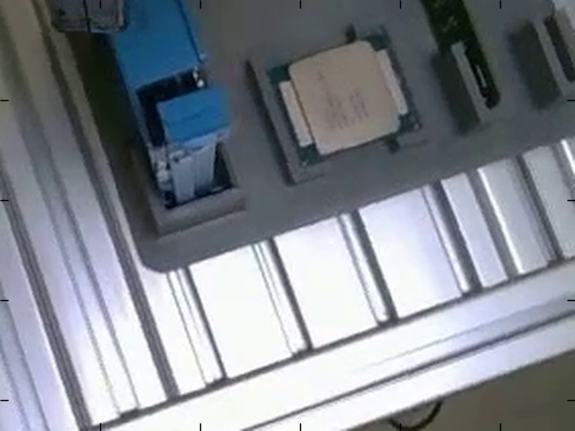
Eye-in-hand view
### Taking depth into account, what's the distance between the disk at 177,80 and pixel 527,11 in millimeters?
231 mm

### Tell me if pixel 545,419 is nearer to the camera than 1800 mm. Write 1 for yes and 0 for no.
1

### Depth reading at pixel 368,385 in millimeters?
353 mm

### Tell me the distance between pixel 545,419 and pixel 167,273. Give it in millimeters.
999 mm

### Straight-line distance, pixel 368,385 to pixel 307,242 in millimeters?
67 mm

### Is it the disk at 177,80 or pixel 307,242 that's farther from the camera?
Pixel 307,242

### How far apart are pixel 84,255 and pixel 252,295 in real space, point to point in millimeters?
75 mm

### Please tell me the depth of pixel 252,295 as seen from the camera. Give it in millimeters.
349 mm

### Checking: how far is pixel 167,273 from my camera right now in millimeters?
344 mm

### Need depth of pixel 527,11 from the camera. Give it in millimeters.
378 mm

